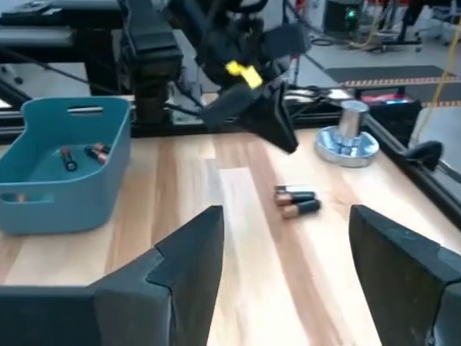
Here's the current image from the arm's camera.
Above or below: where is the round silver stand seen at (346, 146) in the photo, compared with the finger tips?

above

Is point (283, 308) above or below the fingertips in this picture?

below

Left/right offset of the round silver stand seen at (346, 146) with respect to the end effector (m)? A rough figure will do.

right: 0.13

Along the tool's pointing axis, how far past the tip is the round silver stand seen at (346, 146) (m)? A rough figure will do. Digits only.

0.39

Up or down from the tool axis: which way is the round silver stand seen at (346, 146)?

down

